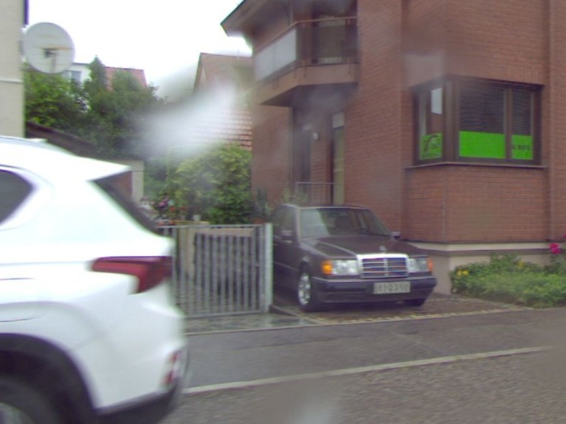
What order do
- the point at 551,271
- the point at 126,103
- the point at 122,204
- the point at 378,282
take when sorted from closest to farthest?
the point at 122,204, the point at 378,282, the point at 551,271, the point at 126,103

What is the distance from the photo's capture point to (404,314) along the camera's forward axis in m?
8.48

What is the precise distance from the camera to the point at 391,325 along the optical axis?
337 inches

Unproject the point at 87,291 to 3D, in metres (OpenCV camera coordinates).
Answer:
(-0.84, 0.34, 3.28)

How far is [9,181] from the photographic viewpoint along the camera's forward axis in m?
3.29

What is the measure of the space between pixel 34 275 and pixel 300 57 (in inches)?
468

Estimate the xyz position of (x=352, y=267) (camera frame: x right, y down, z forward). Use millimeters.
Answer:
(894, 678, 8768)

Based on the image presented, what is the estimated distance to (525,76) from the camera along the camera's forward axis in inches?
448

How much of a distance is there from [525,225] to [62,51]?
24.6 feet

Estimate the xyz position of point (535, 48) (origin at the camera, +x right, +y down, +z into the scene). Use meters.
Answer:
(4.33, -2.71, 11.40)

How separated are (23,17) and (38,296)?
6.71m

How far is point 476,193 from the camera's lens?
1106 centimetres

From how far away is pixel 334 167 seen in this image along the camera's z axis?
15.8 metres

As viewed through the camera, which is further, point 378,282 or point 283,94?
point 283,94

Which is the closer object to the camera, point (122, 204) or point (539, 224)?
point (122, 204)

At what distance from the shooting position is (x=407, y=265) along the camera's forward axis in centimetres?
887

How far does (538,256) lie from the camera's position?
11618mm

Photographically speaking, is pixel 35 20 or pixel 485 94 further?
pixel 485 94

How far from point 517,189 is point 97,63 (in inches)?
669

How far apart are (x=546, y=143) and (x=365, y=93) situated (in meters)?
3.83

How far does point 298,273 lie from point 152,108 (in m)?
16.2

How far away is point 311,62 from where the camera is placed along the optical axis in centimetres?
1770

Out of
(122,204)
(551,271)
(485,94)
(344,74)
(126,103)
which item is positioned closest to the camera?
(122,204)
